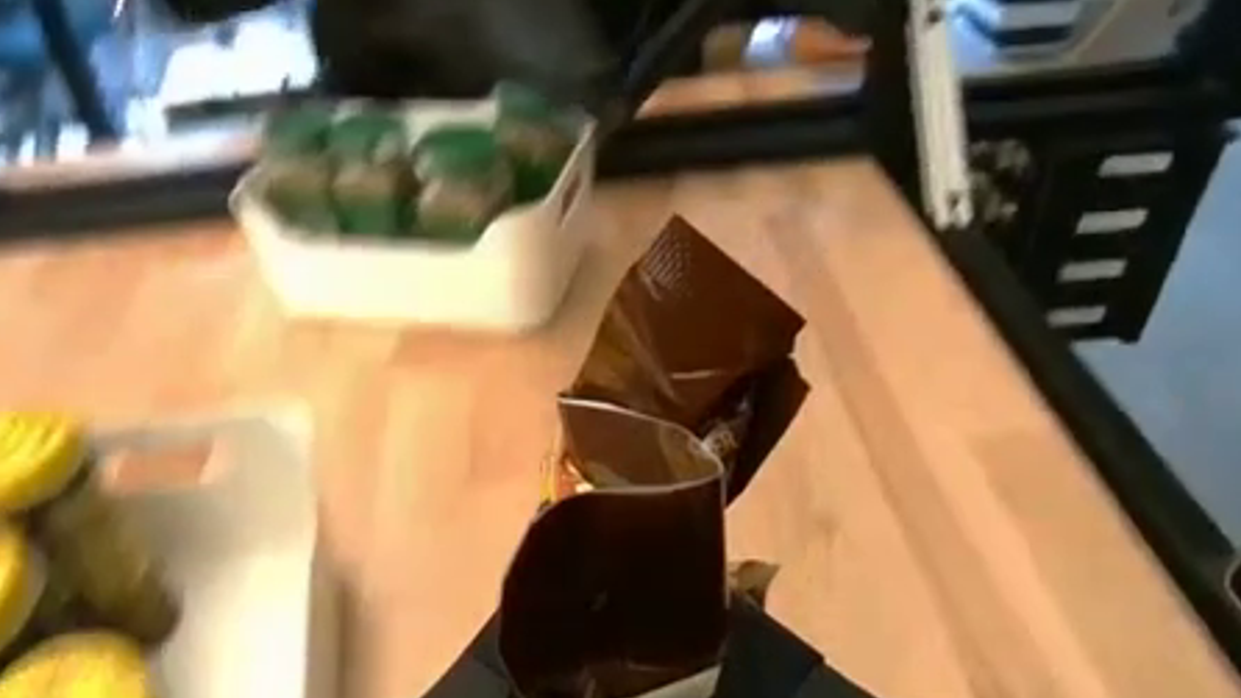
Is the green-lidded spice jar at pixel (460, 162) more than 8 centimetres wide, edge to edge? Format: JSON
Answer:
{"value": false}
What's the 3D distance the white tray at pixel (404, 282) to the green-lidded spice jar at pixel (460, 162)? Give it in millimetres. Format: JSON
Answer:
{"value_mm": 76}
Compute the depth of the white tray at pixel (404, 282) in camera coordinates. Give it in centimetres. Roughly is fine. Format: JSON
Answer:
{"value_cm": 52}
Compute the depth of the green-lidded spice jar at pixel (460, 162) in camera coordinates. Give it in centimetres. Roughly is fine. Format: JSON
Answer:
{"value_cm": 48}
